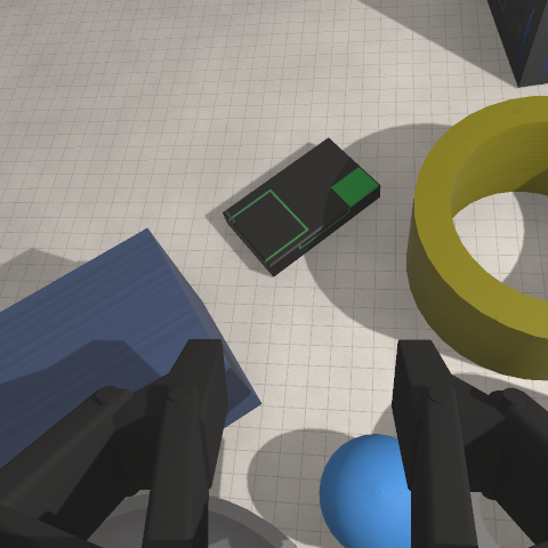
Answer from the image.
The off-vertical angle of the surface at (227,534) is 38 degrees.
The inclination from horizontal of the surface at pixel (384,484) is 9 degrees.
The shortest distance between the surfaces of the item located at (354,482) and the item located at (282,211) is 8 cm.
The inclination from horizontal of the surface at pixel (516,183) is 90 degrees.
